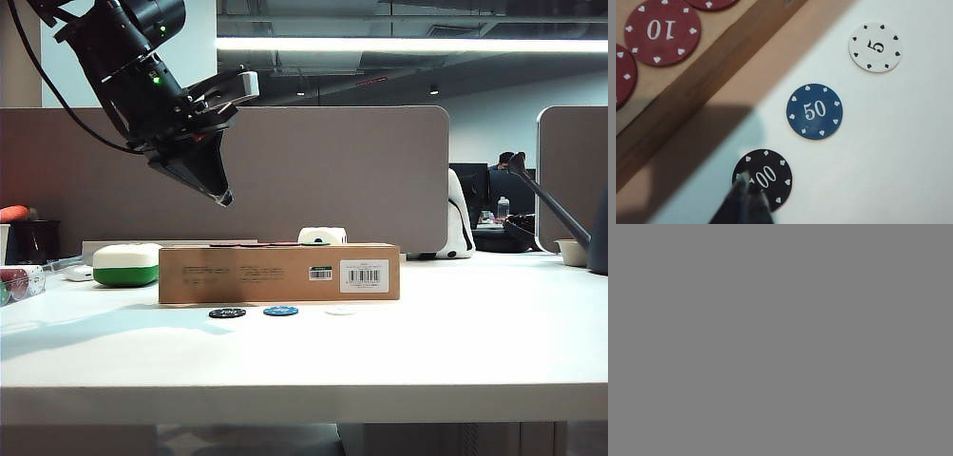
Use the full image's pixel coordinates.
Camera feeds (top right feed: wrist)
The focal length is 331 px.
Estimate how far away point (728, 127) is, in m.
0.225
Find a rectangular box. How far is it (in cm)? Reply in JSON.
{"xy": [707, 73], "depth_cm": 19.3}
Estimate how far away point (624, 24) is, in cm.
17.2
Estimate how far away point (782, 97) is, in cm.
23.1
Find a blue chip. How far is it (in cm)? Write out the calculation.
Location: (815, 111)
Opposite edges: (786, 112), (842, 112)
Apparent size = 842 - 786 = 56 px
Real size: about 3.9 cm
Depth = focal length * real size / apparent size = 331 * 3.9 / 56 = 23.1 cm
